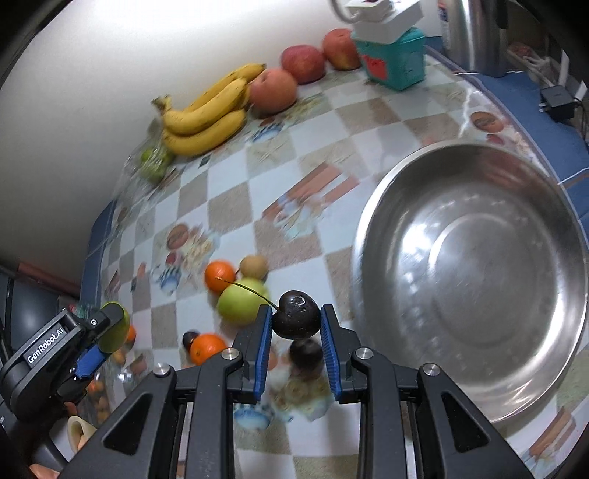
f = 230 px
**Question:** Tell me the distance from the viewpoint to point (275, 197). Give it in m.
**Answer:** I'd say 0.243 metres.

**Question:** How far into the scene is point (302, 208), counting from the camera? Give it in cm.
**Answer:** Approximately 22.5 centimetres.

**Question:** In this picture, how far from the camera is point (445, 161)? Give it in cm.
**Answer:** I'd estimate 15.4 centimetres.

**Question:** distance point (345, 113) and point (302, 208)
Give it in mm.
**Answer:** About 146 millimetres, straight-line.

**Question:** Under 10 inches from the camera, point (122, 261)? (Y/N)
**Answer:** N.

